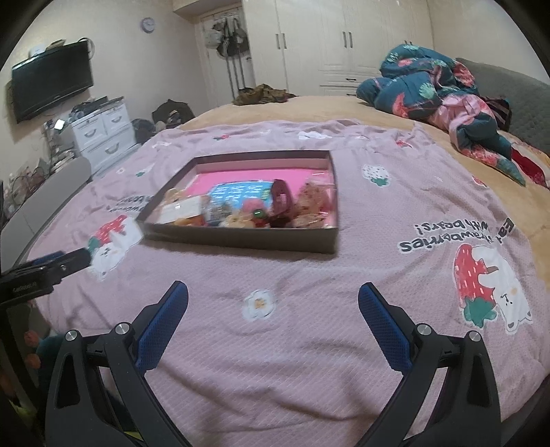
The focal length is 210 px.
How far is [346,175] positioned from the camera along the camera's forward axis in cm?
36.9

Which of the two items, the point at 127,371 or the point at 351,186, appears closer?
the point at 127,371

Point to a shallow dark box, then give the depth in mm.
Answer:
[241,239], 259 mm

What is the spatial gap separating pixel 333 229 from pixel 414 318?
0.430ft

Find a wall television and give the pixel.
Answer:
(52, 81)

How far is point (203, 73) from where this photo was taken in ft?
8.81

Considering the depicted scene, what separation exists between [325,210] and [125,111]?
5.935 ft

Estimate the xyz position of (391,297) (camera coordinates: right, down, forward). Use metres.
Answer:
(0.119, 0.072, 0.181)

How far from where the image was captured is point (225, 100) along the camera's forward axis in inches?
119.05

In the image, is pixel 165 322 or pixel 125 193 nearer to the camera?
pixel 165 322

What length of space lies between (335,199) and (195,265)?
0.20 metres

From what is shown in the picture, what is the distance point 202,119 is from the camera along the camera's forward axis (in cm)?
109.6

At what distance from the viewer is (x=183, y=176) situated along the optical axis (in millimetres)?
419

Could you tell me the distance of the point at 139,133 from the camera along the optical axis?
1.44m

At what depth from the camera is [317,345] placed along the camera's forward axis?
157 mm

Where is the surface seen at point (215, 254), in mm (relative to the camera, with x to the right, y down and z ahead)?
(-76, 37, 265)

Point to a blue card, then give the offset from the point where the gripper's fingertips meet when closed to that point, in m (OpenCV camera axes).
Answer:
[241, 193], offset (-0.058, -0.094, 0.237)

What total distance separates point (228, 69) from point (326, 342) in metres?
3.67

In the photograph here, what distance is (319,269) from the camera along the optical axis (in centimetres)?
22.8

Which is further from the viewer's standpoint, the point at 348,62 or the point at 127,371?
the point at 348,62
